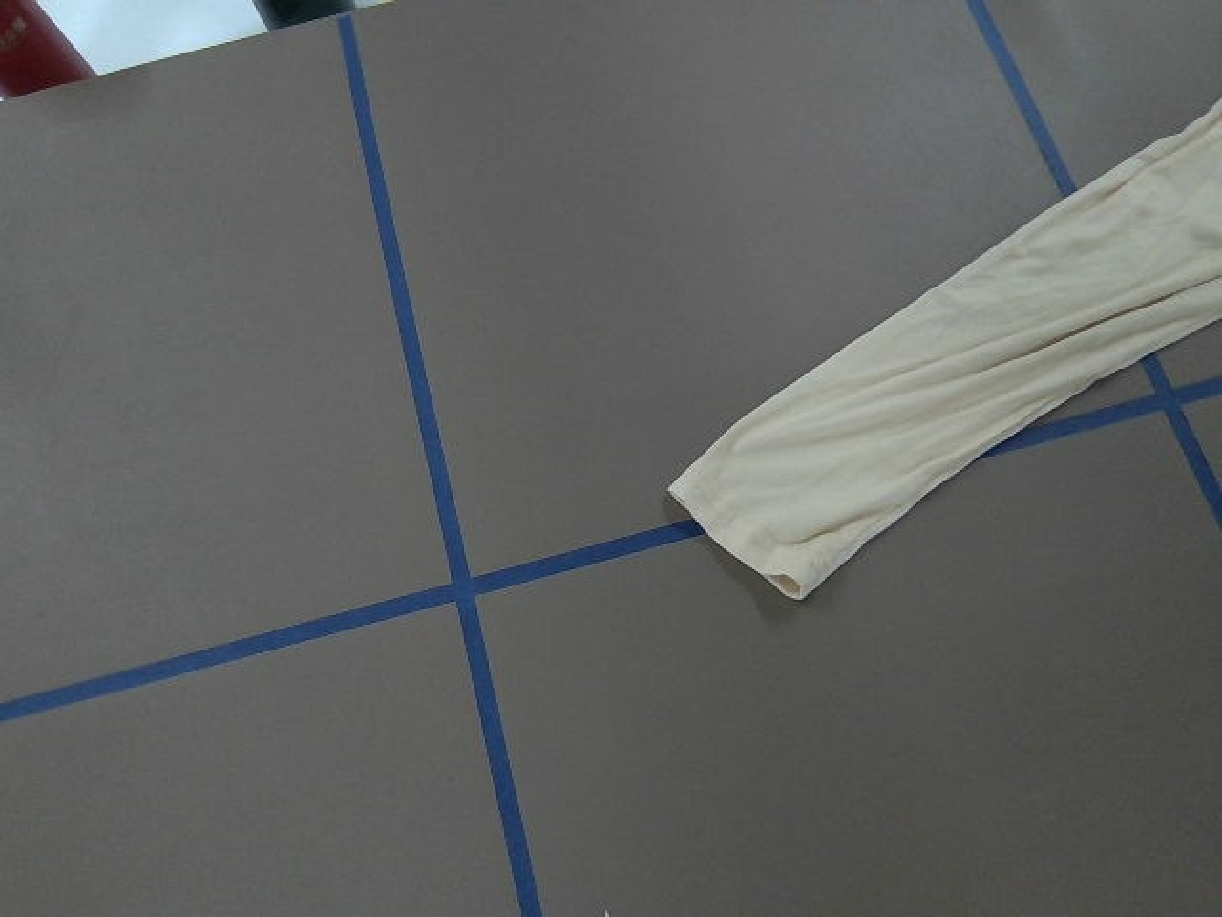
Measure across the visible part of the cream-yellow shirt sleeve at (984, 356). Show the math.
Real size ≈ 9.1 cm
Edges: (939, 288), (1028, 421)
Apparent size = sqrt((1028 - 939)^2 + (421 - 288)^2) = 160 px
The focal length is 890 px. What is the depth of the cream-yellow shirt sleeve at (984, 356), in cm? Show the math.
Distance from the camera = focal length * real size / apparent size = 890 * 9.1 / 160 = 50.6 cm
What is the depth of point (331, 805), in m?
0.452
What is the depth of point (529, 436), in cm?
50.3
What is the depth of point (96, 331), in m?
0.534
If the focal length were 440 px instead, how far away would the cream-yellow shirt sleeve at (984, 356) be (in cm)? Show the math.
Distance from the camera = focal length * real size / apparent size = 440 * 9.1 / 160 = 25.0 cm
